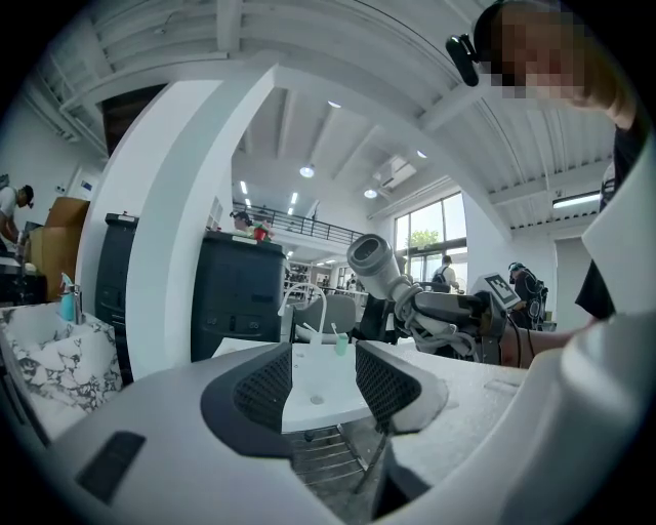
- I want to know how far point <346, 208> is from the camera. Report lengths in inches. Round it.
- The camera is 283 inches from point <346, 208>.
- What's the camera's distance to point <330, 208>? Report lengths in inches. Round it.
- It's 273 inches away.
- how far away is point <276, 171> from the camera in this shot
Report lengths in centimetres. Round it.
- Depth: 547 centimetres.
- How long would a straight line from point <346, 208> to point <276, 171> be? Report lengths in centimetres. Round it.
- Close to 359 centimetres.
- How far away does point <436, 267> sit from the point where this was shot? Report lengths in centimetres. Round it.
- About 488 centimetres from the camera.
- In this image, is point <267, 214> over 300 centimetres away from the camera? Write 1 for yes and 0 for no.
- 1
